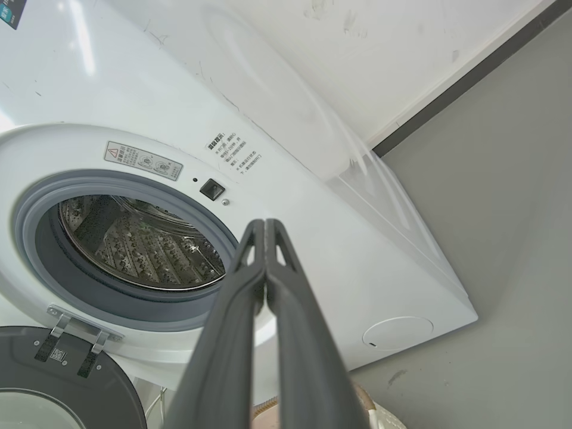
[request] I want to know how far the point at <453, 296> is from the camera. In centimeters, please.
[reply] The camera is 44.6 cm from the point at <453, 296>.
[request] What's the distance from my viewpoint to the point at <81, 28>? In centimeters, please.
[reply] The camera is 21.1 cm from the point at <81, 28>.
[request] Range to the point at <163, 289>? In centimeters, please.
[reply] Roughly 59.2 cm from the viewpoint.
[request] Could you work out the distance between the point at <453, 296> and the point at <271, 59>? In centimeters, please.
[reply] I get 52.1 cm.
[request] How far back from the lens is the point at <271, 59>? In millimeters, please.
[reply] Approximately 574 mm.
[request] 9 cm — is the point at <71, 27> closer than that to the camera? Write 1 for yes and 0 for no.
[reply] 0
